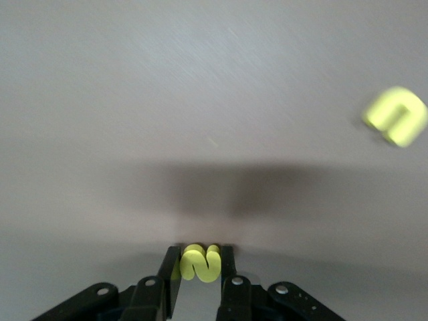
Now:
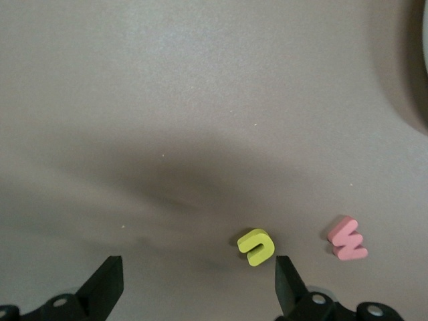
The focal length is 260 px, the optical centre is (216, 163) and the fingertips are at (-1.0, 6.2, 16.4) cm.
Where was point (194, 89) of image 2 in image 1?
out of view
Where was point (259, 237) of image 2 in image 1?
[397, 98]
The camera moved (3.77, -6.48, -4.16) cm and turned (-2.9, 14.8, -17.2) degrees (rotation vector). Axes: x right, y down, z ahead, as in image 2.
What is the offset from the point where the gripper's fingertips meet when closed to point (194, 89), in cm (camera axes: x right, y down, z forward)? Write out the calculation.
Same point in image 1: out of view, so can't triangulate
Depth by eye ≈ 17.3 cm
Right of the camera = (x - centre x) × depth / focal length = (194 - 216) × 17.3 / 260 = -1.5 cm
Down from the camera = (y - centre y) × depth / focal length = (89 - 163) × 17.3 / 260 = -4.9 cm
From the fingertips = (right, down, depth) - fingertips = (-1.5, -4.9, 17.3) - (-1.0, 6.2, 16.4) = (-0.5, -11.1, 0.9) cm
Between the fingers? no
